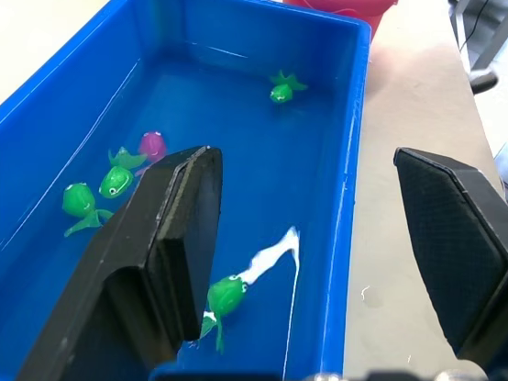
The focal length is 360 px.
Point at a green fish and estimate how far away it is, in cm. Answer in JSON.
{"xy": [281, 93], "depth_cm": 28.1}
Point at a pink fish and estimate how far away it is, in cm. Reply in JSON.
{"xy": [153, 148], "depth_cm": 23.4}
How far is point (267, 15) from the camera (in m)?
0.27
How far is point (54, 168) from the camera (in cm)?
20.4
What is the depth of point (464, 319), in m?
0.06
